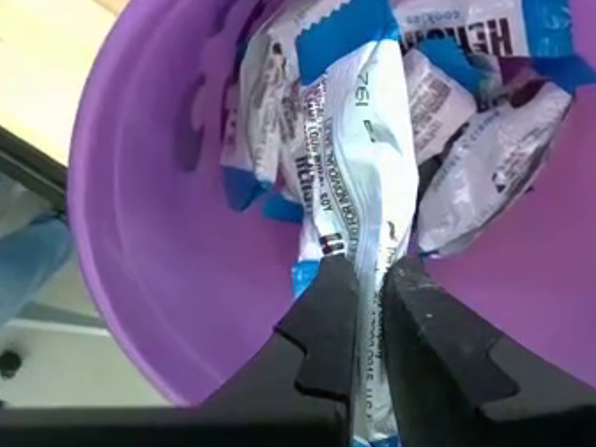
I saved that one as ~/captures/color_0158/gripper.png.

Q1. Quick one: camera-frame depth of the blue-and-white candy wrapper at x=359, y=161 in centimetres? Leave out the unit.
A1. 10.4

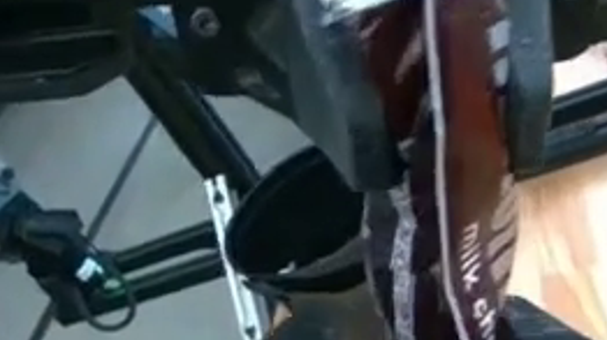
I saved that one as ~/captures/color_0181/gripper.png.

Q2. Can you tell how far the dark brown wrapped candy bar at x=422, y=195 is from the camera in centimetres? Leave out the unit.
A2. 7.7

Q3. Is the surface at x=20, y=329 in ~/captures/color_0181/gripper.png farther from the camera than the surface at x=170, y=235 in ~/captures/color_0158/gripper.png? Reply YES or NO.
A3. YES

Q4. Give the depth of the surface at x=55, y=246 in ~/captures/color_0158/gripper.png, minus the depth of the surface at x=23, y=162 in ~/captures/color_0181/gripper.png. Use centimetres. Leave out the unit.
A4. -283.5

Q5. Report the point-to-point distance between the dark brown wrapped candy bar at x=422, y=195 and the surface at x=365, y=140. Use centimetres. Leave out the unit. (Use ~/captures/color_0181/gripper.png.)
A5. 0.8

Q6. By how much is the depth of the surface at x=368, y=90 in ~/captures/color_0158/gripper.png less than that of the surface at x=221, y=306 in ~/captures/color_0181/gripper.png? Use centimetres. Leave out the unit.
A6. 211.5

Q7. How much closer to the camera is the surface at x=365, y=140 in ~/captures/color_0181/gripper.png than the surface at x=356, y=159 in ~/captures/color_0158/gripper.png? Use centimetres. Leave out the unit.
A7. 2.8

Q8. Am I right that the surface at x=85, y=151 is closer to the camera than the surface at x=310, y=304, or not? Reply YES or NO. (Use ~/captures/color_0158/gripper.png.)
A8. NO

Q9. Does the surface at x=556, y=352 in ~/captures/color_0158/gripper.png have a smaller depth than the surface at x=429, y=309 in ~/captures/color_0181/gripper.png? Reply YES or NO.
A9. NO

